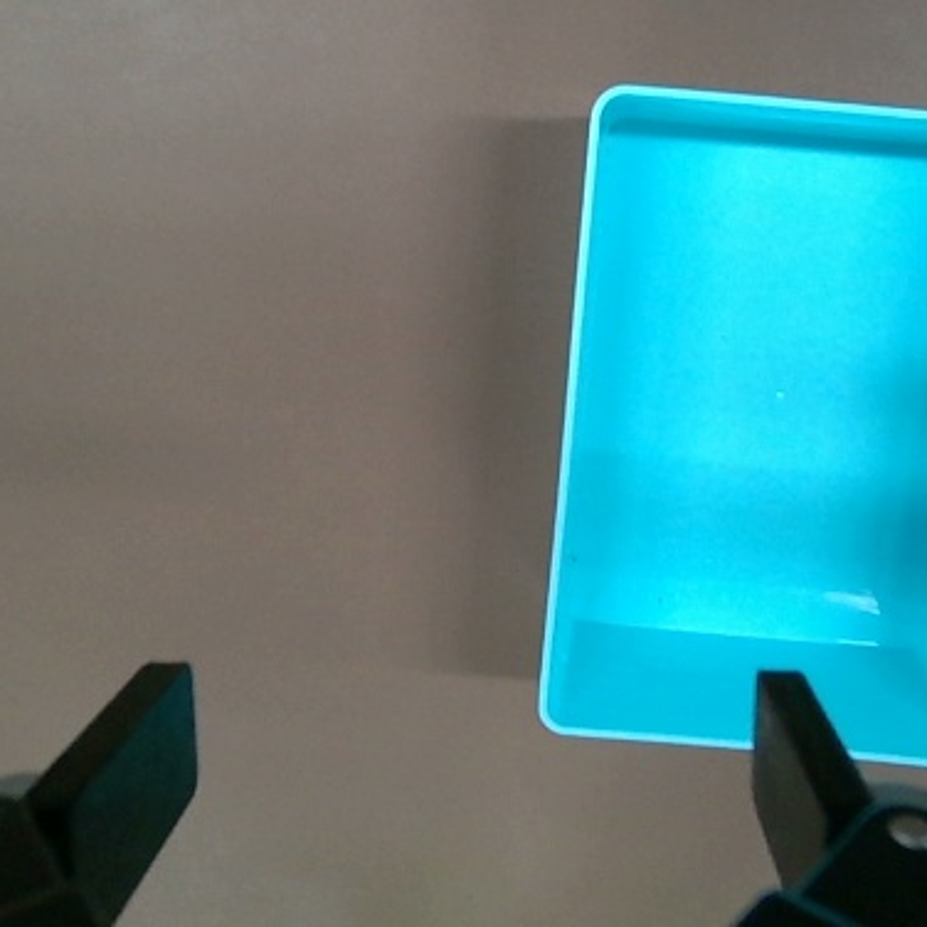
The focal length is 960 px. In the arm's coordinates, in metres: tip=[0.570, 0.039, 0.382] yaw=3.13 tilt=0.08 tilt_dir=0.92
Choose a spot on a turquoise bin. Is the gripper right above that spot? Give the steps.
Turquoise bin: pixel (839, 309)
Spot straight below the gripper: (551, 324)
Offset right in the picture: about 0.161 m
Offset up in the picture: about 0.008 m
Picture right, in the arm's axes = (cos(yaw), sin(yaw)) = (cos(3.13), sin(3.13)) = (-1.000, 0.012)
Picture up, in the arm's axes = (-sin(yaw), cos(yaw)) = (-0.012, -1.000)
Move = offset right * picture right + offset up * picture up = 0.161 * (-1.000, 0.012) + 0.008 * (-0.012, -1.000) = (-0.161, -0.006) m
New position = tip + move = (0.570, 0.039) + (-0.161, -0.006) = (0.409, 0.033) m
Length of the move = sqrt((-0.161)^2 + (-0.006)^2) = 0.161 m
Lined up (within 0.02 m)? 0.161 >= 0.02, so no
